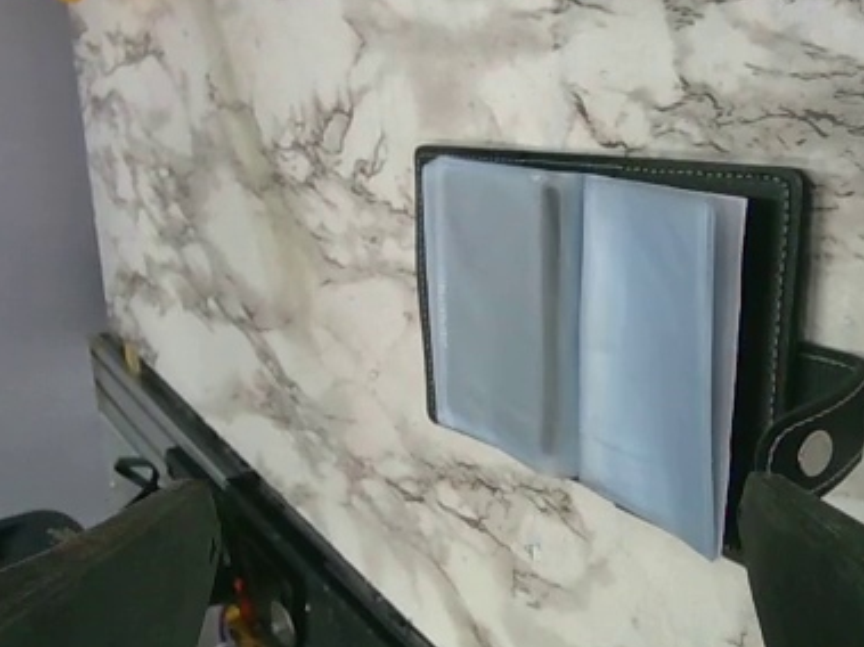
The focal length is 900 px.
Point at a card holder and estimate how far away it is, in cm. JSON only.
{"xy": [808, 449], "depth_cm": 18.4}
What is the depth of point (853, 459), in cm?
20.0
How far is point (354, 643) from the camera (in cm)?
46.9
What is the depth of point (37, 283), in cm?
72.6
